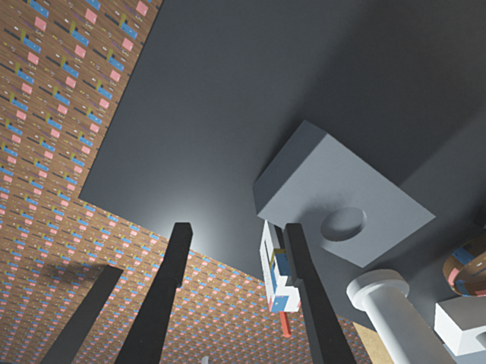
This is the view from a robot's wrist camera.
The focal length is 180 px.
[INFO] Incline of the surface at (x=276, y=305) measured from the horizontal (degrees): 0°
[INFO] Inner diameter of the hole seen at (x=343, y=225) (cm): 4.4 cm
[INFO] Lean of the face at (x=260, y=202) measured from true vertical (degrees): 0°
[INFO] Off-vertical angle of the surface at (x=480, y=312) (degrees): 0°
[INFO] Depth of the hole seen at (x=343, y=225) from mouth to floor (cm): 0.6 cm
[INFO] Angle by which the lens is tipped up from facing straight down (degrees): 30°
